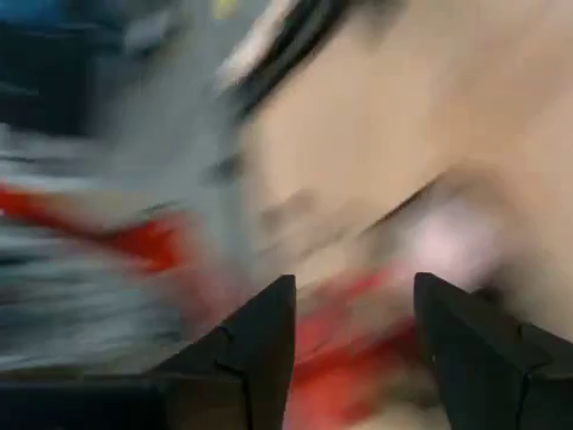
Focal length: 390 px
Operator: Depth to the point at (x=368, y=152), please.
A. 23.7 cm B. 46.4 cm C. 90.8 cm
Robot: B. 46.4 cm
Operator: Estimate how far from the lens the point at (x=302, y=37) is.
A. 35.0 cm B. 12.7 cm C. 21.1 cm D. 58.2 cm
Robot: D. 58.2 cm
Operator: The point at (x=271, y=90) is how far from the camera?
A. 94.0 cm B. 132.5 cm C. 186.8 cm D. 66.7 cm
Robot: D. 66.7 cm
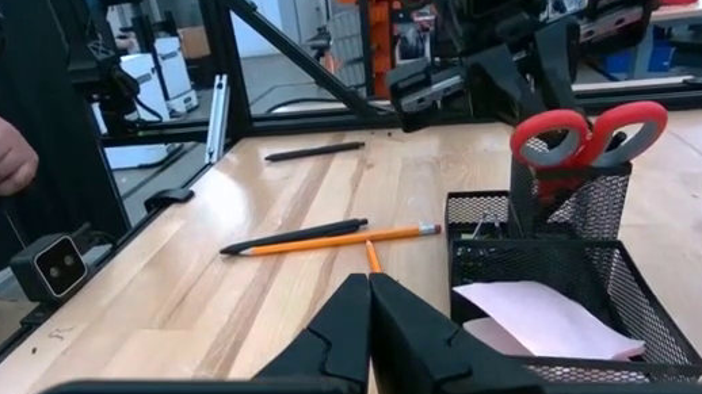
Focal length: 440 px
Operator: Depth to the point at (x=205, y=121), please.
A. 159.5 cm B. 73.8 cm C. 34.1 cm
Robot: B. 73.8 cm
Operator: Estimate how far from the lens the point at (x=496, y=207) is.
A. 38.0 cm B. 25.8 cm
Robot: A. 38.0 cm
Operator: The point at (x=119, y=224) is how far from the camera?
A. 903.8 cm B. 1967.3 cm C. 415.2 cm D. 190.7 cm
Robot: D. 190.7 cm
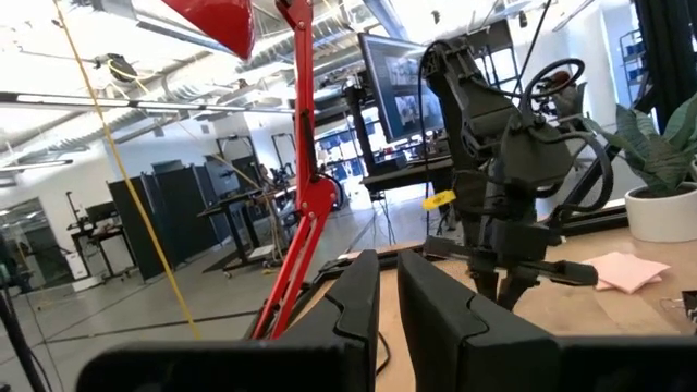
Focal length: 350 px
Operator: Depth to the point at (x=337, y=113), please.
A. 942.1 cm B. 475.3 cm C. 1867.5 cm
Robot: B. 475.3 cm
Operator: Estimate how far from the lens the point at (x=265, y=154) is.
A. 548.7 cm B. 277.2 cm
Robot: A. 548.7 cm
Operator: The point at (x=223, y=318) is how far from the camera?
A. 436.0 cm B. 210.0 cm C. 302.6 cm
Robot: C. 302.6 cm
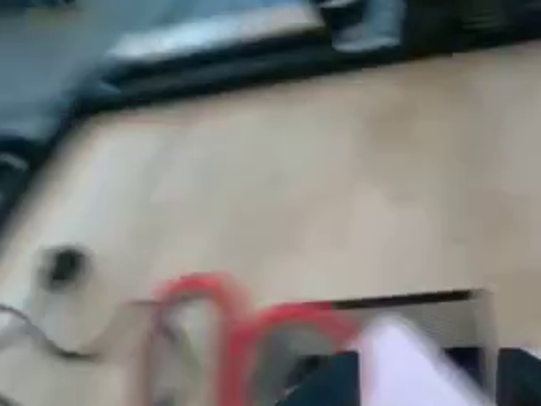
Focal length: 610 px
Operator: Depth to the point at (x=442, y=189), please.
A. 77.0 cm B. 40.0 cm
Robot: B. 40.0 cm
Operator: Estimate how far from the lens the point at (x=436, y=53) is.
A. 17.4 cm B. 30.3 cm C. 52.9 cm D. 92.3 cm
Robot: C. 52.9 cm
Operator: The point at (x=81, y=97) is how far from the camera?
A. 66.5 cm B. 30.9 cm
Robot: A. 66.5 cm
